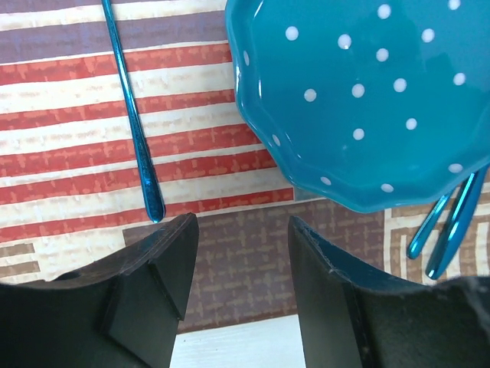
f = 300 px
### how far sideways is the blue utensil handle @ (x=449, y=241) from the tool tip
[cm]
right: 15.9 cm

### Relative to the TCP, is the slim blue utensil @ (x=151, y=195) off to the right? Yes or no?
no

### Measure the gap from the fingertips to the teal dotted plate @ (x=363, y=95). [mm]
approximately 112 mm

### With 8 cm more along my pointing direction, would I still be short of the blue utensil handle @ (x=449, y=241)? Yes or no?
no

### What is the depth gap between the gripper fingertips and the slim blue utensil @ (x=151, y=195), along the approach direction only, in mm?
approximately 34 mm

